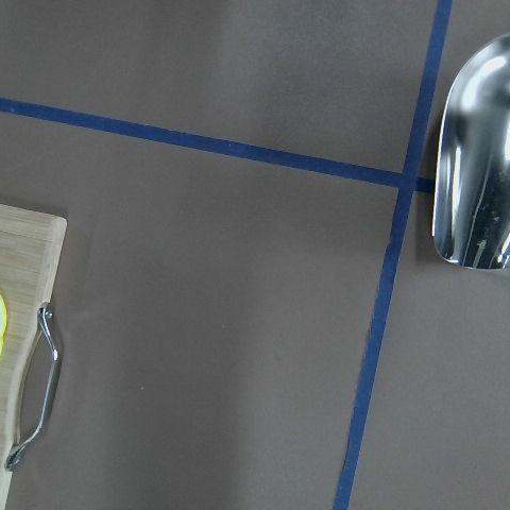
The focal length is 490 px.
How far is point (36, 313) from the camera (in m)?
0.342
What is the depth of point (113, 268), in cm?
35.3
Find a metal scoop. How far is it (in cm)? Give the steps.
Pixel: (507, 181)
Endpoints: (505, 35), (505, 267)
Apparent size = 267 - 35 = 232 px
Real size ~ 14.3 cm
Depth = focal length * real size / apparent size = 490 * 14.3 / 232 = 30.2 cm
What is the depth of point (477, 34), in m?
0.340
